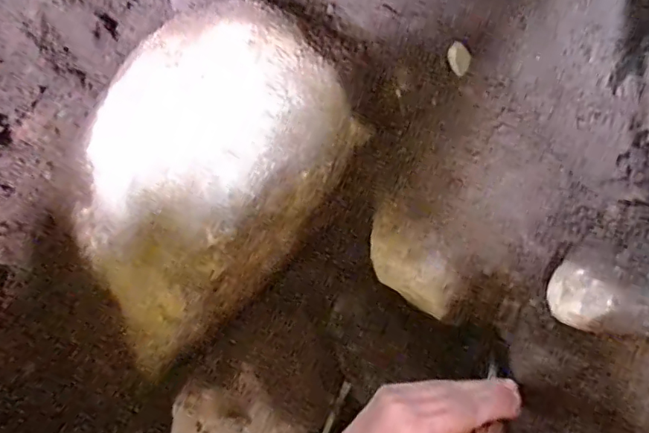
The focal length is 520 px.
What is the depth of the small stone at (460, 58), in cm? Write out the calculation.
Opposite edges: (458, 41), (459, 77)
Physical size ≈ 3.4 cm
Size in the image = sqrt((459 - 458)^2 + (77 - 41)^2) = 36 px
Distance from the camera = focal length * physical size / size in the image = 520 * 3.4 / 36 = 49.1 cm
